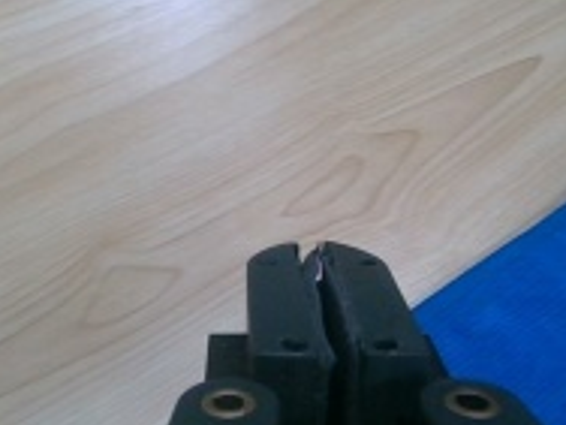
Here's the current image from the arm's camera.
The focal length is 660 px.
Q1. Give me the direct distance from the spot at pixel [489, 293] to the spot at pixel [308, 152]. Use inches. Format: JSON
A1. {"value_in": 2.9}

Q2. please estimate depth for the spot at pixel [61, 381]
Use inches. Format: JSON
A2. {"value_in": 6.4}

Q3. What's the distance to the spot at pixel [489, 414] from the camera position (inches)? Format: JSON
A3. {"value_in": 2.8}

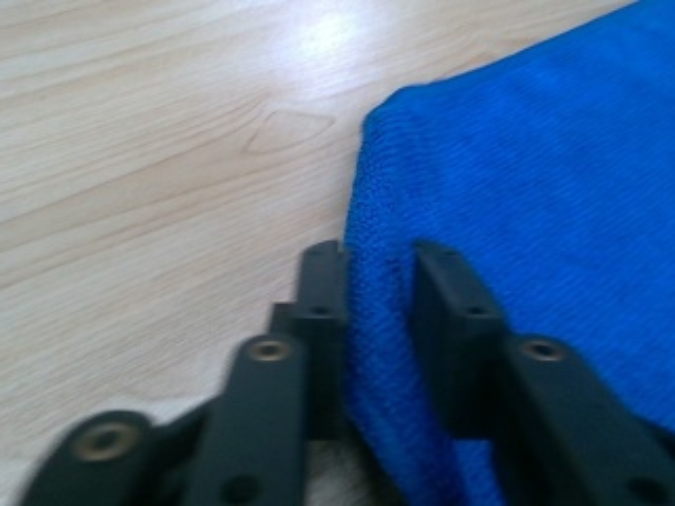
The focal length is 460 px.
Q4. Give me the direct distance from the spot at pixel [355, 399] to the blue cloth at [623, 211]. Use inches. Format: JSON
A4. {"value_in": 3.8}

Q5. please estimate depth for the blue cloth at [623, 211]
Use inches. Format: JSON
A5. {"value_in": 5.1}

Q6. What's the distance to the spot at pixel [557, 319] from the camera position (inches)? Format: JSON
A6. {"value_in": 4.0}

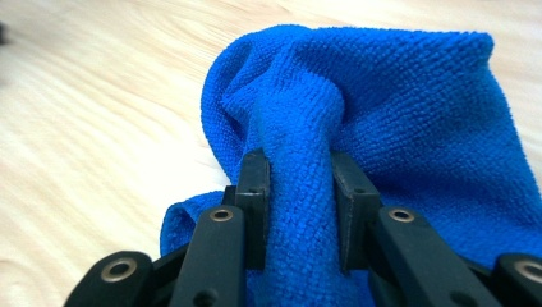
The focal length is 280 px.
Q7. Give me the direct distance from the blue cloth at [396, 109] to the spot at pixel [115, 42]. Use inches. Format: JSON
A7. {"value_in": 11.3}

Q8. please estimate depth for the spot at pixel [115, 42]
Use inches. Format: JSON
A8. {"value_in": 10.9}

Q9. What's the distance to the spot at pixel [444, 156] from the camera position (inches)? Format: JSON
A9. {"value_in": 3.6}

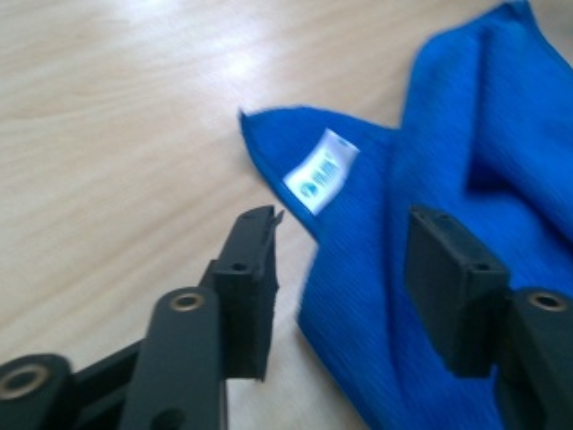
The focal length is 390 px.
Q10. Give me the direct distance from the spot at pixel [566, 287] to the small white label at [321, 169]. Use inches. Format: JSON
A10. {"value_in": 4.2}

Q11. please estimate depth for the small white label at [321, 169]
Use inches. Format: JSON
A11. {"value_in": 6.9}

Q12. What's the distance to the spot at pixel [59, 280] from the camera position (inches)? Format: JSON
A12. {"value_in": 5.8}

